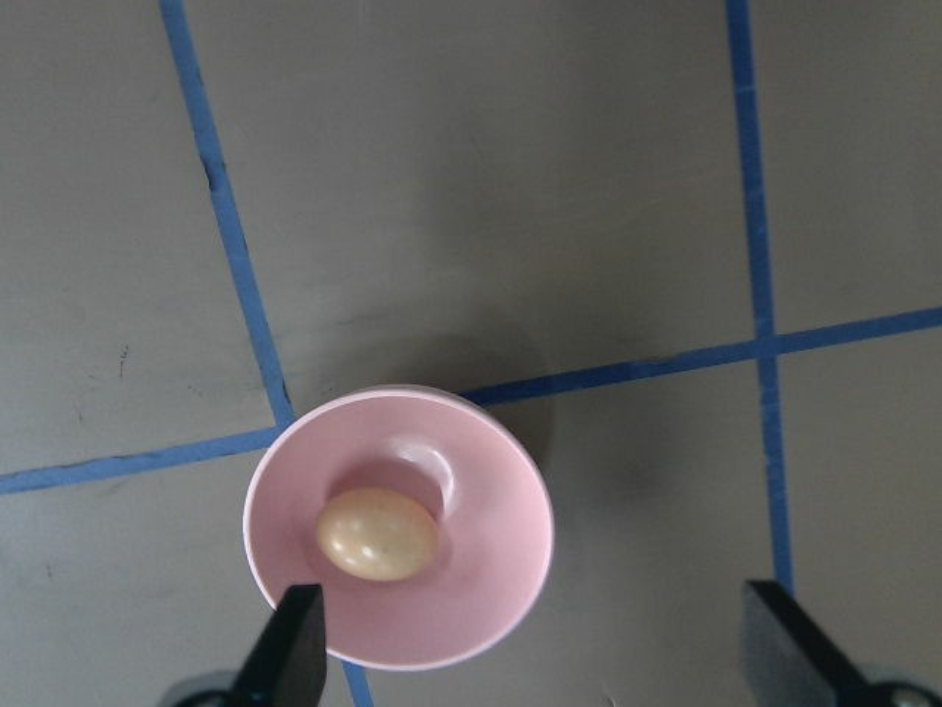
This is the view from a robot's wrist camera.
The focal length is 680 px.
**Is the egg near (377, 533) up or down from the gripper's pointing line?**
It's down in the gripper's frame.

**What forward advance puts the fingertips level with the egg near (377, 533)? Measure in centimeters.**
16.3 cm in the pointing direction.

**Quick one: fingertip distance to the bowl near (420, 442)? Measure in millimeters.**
I'd put it at 176 mm.

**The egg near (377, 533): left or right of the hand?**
Hmm, left.

